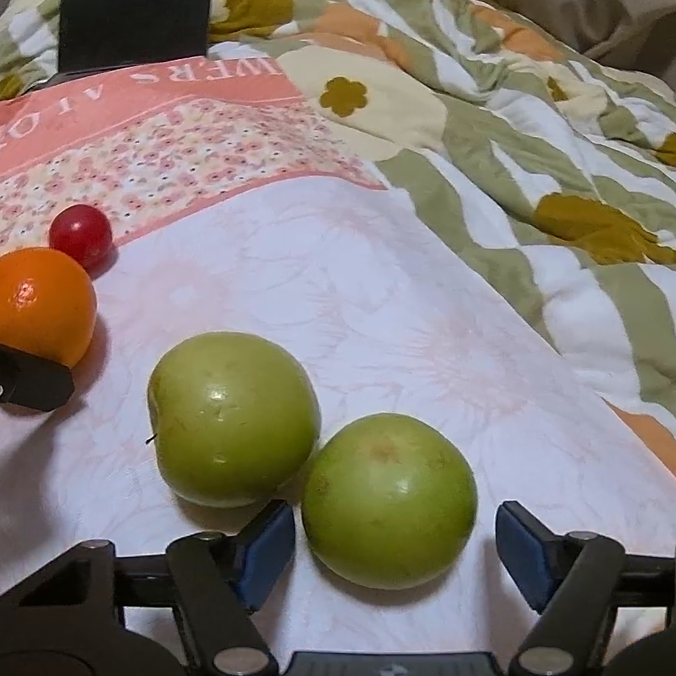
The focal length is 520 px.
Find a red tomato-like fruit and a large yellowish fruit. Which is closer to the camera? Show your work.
Red tomato-like fruit: pixel (80, 231), depth ≈ 19.2 cm
Large yellowish fruit: pixel (231, 401), depth ≈ 13.9 cm
Depths: 13.9 < 19.2
Closer to the camera: large yellowish fruit
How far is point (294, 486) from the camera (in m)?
0.171
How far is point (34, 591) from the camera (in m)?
0.066
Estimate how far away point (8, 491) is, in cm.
15.1
